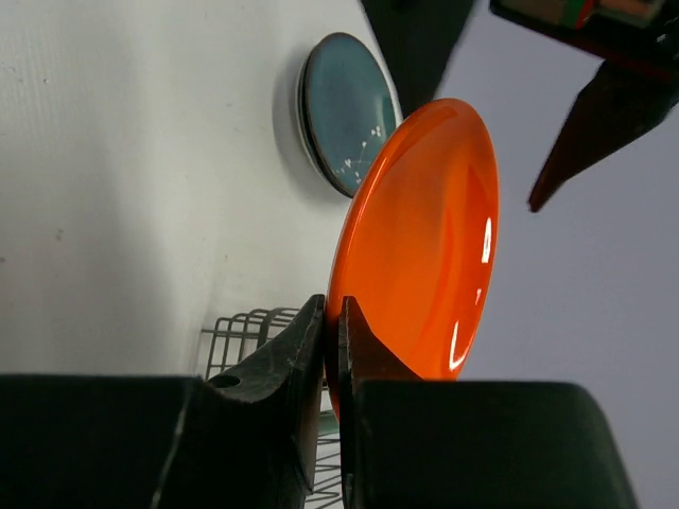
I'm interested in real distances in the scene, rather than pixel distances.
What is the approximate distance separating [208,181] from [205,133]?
5.0cm

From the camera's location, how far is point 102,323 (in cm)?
34.7

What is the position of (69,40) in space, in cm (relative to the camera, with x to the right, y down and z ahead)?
(-22.1, -16.7, 32.6)

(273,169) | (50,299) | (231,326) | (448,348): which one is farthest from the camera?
(273,169)

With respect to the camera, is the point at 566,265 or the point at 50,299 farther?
the point at 566,265

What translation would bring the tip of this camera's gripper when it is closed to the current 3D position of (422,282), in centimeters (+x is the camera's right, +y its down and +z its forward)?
(4.2, -0.4, 5.7)

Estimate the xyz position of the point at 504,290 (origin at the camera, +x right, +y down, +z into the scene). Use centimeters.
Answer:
(27.5, 6.8, 73.6)

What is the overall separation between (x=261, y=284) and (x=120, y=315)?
0.163 metres

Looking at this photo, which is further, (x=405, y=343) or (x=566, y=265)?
(x=566, y=265)

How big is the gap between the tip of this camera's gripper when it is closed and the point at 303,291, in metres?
0.406

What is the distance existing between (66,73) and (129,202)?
10.9 cm

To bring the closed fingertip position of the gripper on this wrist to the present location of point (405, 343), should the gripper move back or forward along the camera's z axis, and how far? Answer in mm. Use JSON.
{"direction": "forward", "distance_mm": 50}

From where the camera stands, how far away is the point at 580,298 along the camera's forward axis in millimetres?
665

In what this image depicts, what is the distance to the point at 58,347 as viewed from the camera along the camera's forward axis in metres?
0.321

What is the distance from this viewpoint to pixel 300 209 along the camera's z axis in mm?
543

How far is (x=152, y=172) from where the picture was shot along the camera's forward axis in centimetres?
38.1

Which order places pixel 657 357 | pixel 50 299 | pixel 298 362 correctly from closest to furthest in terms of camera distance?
pixel 298 362
pixel 50 299
pixel 657 357

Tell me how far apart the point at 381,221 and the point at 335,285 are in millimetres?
50

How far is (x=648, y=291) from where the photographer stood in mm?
610

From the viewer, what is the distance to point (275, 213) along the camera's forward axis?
0.507 meters

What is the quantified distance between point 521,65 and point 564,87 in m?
0.080

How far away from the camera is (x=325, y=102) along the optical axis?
1.747ft

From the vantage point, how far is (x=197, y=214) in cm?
42.0

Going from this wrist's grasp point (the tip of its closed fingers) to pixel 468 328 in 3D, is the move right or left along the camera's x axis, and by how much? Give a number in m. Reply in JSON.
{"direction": "right", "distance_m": 0.073}

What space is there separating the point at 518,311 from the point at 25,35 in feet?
2.396

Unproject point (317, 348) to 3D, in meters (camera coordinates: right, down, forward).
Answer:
(-0.008, 0.025, 0.106)

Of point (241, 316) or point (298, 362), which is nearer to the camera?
point (298, 362)
